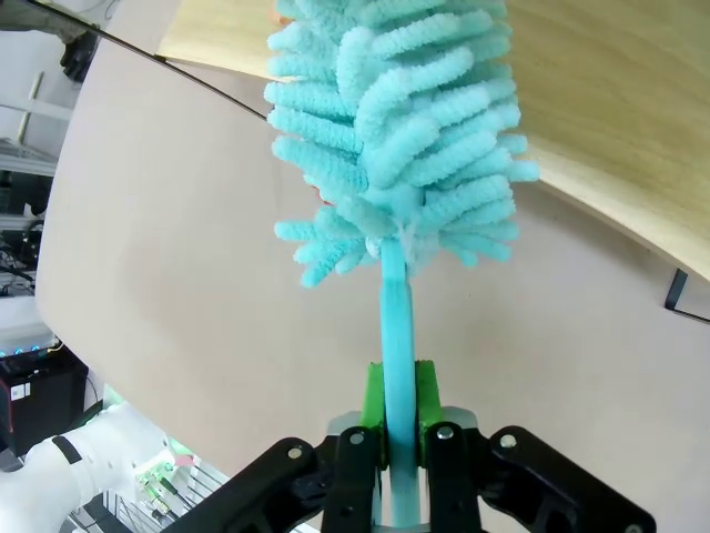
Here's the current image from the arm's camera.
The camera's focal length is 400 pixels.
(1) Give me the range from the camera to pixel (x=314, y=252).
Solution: It's 13.9cm away.
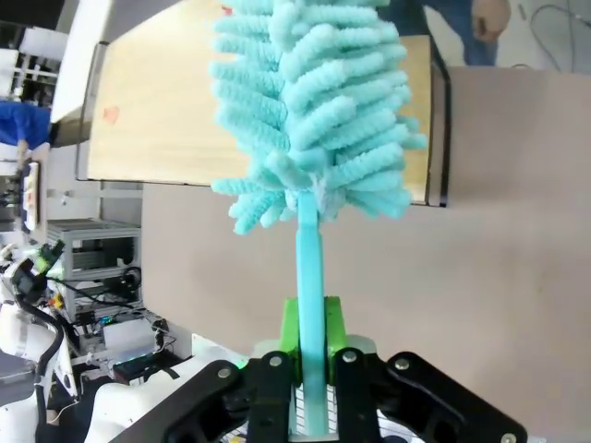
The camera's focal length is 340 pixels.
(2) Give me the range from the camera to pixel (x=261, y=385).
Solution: It's 9.5cm away.
